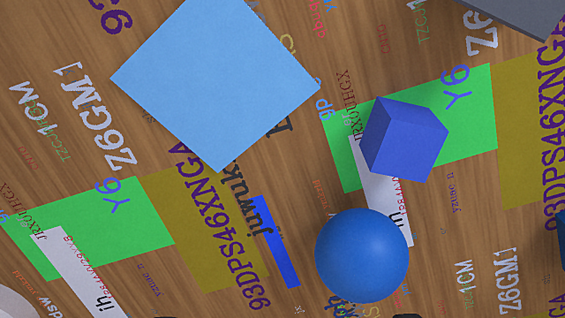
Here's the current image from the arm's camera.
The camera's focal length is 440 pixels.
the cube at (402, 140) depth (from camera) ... 23 cm
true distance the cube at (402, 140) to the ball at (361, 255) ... 7 cm
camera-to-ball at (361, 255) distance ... 24 cm
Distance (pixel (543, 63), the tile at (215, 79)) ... 18 cm
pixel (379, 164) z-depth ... 24 cm
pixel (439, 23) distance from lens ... 23 cm
